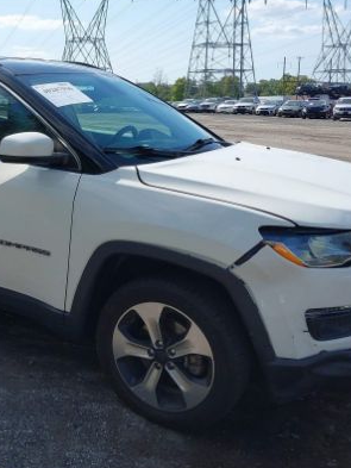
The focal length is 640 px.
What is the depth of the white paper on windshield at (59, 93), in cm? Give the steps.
Edges: (32, 86), (92, 102)
Actual size ≈ 36.0 cm
Apparent size = sqrt((92 - 32)^2 + (102 - 86)^2) = 62 px
Depth = focal length * actual size / apparent size = 640 * 36.0 / 62 = 371.6 cm
